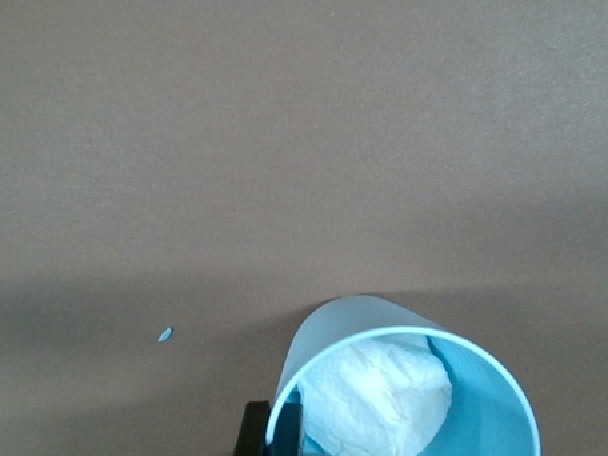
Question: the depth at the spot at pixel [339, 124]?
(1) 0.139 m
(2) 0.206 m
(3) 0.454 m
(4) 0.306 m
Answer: 2

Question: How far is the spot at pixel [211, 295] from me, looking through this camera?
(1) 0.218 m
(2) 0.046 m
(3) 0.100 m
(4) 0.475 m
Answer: 1

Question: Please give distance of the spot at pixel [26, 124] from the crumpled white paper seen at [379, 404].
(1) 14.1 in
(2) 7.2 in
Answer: 2

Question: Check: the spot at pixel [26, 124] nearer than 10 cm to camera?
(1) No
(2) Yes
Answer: 1

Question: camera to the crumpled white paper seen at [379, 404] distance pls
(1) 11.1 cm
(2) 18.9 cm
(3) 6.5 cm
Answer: 2

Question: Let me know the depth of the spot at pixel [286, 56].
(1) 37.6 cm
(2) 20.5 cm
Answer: 2

